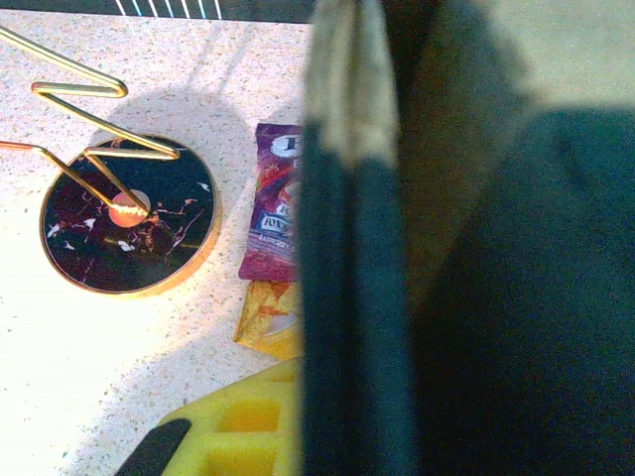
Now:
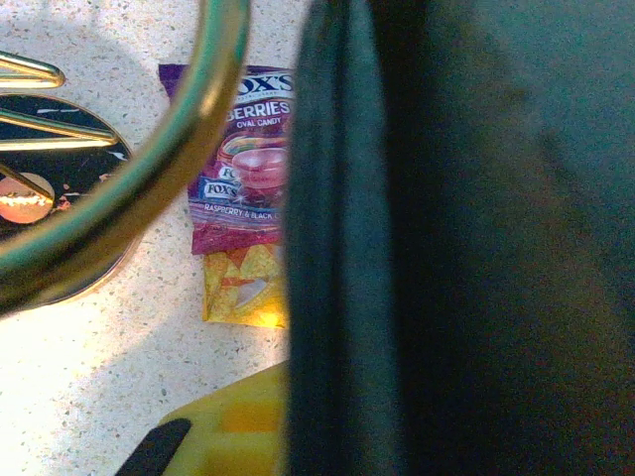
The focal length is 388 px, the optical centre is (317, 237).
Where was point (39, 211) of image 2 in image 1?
[135, 220]
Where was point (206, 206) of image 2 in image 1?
[260, 237]
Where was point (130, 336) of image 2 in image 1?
[173, 341]
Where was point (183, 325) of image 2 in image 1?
[218, 343]
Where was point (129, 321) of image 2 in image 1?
[176, 327]
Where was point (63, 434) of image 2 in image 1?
[97, 412]
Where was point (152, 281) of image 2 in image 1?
[204, 296]
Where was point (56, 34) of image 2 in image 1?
[191, 98]
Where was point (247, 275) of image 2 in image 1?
[283, 307]
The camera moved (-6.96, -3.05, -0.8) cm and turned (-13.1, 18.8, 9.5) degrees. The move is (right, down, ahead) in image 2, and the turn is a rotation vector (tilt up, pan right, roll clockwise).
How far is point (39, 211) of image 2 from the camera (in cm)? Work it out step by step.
Match in image 1: (135, 220)
Lens distortion: small
Corrected for the turn = (135, 220) rotated by (13.1, -18.8, -9.5) degrees = (-76, 164)
Parallax in x = -76 − 39 = -115 px
Pixels from centre = -76 − 317 = -393 px
Depth = (focal length × move right − pixels from centre × move ahead) ÷ parallax = (388 × (-6.96) − (-393) × (-0.8)) ÷ (-115) = (-2700.48 − 314.4) ÷ (-115) = -3014.88 ÷ (-115) = 26.2 cm
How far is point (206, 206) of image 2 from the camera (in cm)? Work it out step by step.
Match in image 1: (260, 237)
Lens distortion: small
Corrected for the turn = (260, 237) rotated by (13.1, -18.8, -9.5) degrees = (107, 164)
Parallax in x = 107 − 206 = -99 px
Pixels from centre = 107 − 317 = -210 px
Depth = (focal length × move right − pixels from centre × move ahead) ÷ parallax = (388 × (-6.96) − (-210) × (-0.8)) ÷ (-99) = (-2700.48 − 168) ÷ (-99) = -2868.48 ÷ (-99) = 29.0 cm
